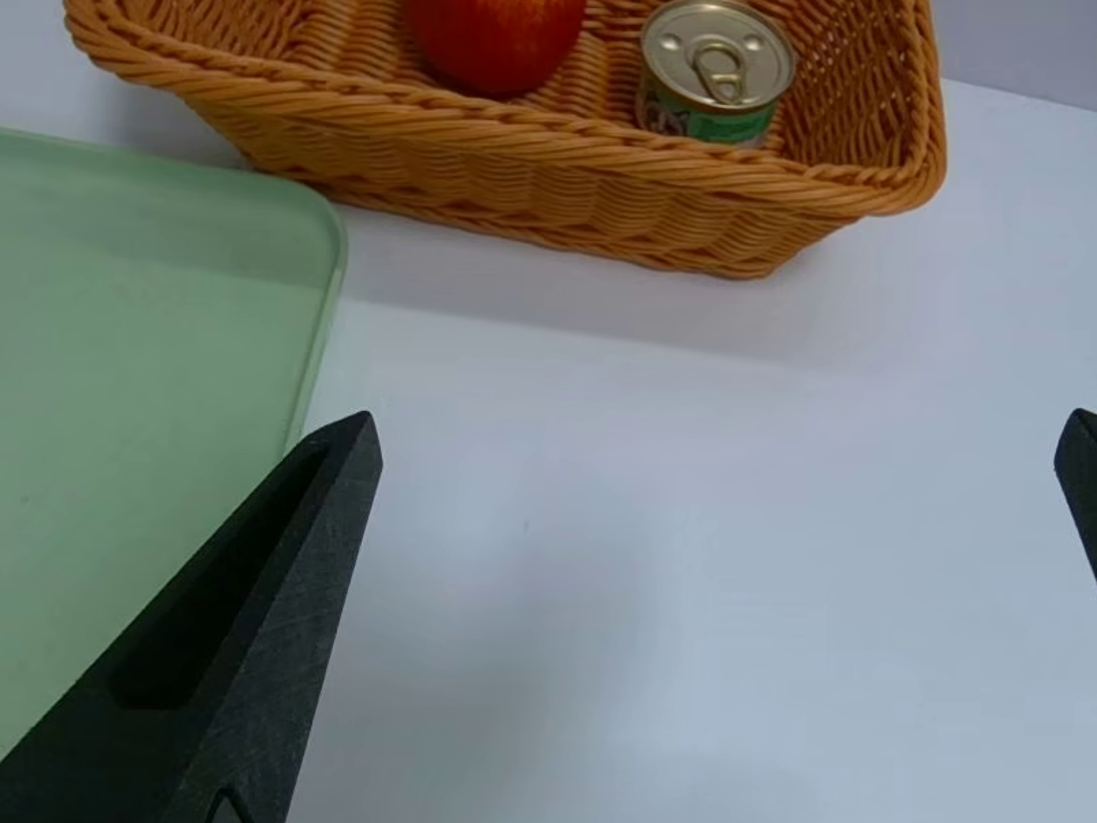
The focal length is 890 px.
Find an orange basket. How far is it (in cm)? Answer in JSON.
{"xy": [628, 176], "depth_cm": 29.7}
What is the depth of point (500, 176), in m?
0.32
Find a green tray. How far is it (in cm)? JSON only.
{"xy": [47, 303], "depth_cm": 31.7}
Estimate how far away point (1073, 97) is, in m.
0.49
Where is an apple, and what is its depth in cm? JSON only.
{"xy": [495, 30], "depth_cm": 34.7}
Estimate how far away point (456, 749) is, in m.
0.28
